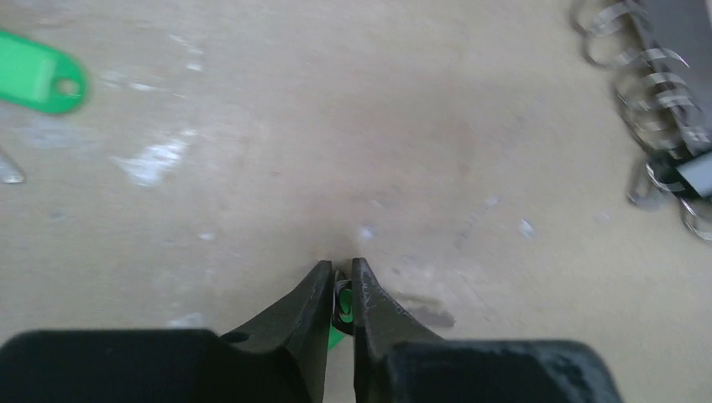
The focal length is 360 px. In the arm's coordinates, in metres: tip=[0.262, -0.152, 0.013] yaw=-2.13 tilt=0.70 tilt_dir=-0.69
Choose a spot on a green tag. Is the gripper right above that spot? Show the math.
Green tag: pixel (43, 77)
Spot straight below the gripper: (342, 263)
Gap right in the picture ~ -0.103 m
Gap up in the picture ~ 0.071 m
Picture right, in the arm's axes = (cos(yaw), sin(yaw)) = (cos(-2.13), sin(-2.13)) = (-0.531, -0.848)
Picture up, in the arm's axes = (-sin(yaw), cos(yaw)) = (0.848, -0.531)
Move = gap right * picture right + gap up * picture up = -0.103 * (-0.531, -0.848) + 0.071 * (0.848, -0.531) = (0.115, 0.050) m
Target = tip + move = (0.262, -0.152) + (0.115, 0.050) = (0.377, -0.102) m
Length of the move = sqrt(0.115**2 + 0.050**2) = 0.125 m
Lined up (within 0.02 m)? 0.125 >= 0.02, so no
